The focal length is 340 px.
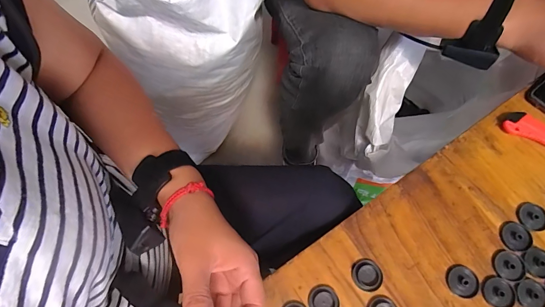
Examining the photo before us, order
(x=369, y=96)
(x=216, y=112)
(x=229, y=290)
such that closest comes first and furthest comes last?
(x=229, y=290) → (x=369, y=96) → (x=216, y=112)

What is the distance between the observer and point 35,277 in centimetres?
21.1

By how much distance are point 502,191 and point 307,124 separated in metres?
0.296

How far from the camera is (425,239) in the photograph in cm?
39.9

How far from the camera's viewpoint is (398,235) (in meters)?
0.400

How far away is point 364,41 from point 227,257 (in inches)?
13.44

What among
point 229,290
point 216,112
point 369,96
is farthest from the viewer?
point 216,112

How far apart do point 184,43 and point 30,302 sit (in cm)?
49.4

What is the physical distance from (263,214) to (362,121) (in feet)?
0.911

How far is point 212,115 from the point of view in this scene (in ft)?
2.649

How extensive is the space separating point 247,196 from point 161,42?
33.1 cm

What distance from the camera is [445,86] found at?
88.4cm

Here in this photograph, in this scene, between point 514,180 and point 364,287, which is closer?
point 364,287

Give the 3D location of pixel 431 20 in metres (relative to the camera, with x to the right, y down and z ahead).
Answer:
(0.203, -0.169, 0.434)

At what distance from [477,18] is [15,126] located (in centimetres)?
48.0

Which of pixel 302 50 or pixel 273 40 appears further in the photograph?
pixel 273 40

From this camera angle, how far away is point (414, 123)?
814mm

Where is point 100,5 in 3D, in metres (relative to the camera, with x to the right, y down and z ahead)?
(-0.285, -0.244, 0.556)

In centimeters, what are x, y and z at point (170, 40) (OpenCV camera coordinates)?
(-18.2, -20.1, 60.0)

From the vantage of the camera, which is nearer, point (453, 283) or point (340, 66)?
point (453, 283)

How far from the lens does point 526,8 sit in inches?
15.64

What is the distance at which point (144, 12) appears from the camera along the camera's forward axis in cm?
56.2

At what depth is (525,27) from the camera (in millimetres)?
396
